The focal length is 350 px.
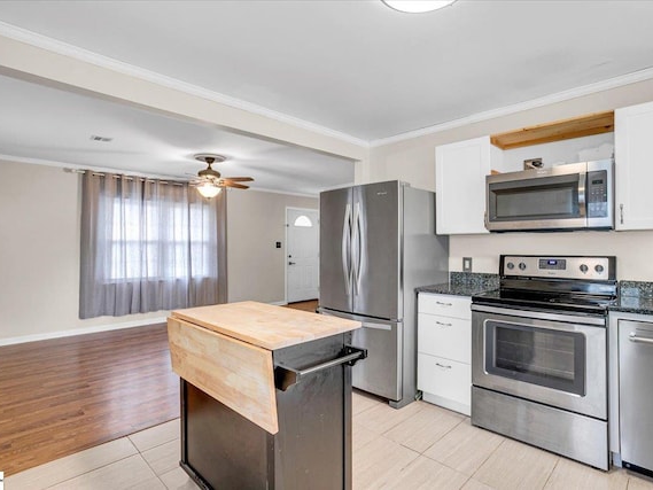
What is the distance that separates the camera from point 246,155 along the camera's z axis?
4.70 m

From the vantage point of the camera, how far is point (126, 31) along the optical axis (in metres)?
1.98

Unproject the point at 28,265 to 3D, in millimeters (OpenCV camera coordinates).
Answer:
(-4137, 285, 4683)

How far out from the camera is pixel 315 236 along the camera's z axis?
845 centimetres

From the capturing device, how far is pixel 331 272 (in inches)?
131

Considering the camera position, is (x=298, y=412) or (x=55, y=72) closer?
(x=298, y=412)

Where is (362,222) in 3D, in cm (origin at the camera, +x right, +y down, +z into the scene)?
(31, -20, 309)

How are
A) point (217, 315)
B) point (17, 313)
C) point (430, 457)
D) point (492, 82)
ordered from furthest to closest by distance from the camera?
1. point (17, 313)
2. point (492, 82)
3. point (430, 457)
4. point (217, 315)

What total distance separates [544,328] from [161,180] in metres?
5.73

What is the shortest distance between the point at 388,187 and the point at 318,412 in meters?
1.96

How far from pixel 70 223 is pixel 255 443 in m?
5.16

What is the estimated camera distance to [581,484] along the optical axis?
6.49 feet

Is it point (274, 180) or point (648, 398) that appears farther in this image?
point (274, 180)

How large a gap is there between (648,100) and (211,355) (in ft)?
10.8

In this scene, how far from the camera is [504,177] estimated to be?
107 inches

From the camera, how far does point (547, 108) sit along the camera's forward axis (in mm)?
2932

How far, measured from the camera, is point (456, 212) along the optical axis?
3097 mm

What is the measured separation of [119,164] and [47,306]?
7.51 ft

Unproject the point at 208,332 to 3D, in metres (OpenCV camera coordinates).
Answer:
(-0.54, 0.40, 1.58)

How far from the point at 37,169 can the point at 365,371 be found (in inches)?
205

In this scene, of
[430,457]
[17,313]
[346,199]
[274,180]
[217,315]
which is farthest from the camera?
[274,180]

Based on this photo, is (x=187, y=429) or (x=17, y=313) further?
(x=17, y=313)

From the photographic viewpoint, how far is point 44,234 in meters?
4.82
